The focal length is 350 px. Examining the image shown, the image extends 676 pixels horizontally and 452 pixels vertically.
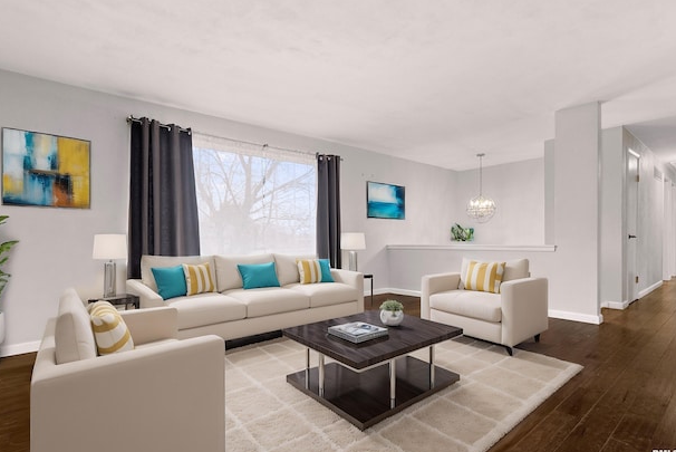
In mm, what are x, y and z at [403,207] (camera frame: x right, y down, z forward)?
(1278, -373, 6969)

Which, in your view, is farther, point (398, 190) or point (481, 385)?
point (398, 190)

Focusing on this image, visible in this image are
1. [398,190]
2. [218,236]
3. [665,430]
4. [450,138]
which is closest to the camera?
[665,430]

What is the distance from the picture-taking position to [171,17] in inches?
95.5

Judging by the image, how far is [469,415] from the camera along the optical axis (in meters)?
2.10

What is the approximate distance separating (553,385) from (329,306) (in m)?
2.20

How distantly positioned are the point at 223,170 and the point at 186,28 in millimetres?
2139

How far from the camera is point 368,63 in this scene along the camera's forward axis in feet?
10.3

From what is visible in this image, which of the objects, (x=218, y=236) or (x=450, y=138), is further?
(x=450, y=138)

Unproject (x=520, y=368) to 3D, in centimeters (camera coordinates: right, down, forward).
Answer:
(143, 112, 282)

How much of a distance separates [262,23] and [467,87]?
7.26 ft

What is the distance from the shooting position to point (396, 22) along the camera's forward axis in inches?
99.6

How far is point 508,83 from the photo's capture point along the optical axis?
357cm

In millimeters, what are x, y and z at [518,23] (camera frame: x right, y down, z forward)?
(1286, -1443, 2545)

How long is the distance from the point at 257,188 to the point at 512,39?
3.36 m

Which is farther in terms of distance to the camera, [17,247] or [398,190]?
[398,190]

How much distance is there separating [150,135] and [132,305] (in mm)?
1840

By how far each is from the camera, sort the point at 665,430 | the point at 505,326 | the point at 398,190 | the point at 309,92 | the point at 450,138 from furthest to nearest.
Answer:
the point at 398,190 > the point at 450,138 > the point at 309,92 > the point at 505,326 > the point at 665,430

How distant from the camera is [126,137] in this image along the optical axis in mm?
3811

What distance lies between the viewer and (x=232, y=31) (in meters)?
2.62

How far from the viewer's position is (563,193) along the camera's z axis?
14.6 feet

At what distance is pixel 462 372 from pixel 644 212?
5385 mm

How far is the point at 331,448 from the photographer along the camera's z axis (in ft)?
5.90
